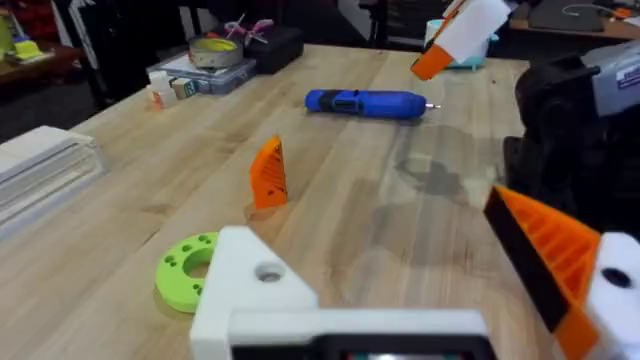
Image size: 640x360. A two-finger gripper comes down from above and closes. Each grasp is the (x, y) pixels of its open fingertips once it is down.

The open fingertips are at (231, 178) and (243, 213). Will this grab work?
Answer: No

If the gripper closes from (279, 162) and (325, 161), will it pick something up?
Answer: No

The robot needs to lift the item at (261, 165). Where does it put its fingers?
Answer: [[234, 169], [300, 155]]

